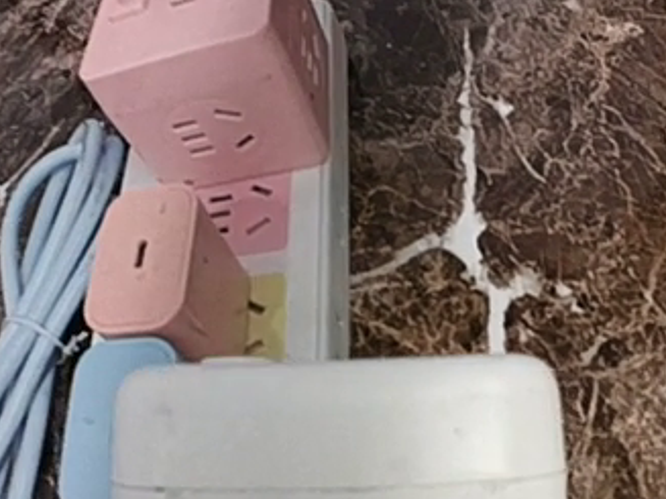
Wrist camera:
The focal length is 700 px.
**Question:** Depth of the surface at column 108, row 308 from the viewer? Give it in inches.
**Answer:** 6.3 inches from the camera.

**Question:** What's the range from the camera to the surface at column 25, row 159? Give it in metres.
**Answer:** About 0.315 metres.

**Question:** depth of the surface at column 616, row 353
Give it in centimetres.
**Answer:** It's roughly 19.4 centimetres from the lens.

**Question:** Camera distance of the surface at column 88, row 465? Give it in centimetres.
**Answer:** Somewhere near 14.1 centimetres.

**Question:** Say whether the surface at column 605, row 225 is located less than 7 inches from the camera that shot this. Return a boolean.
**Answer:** False

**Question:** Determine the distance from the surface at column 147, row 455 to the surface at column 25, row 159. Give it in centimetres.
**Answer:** I'd say 27.8 centimetres.

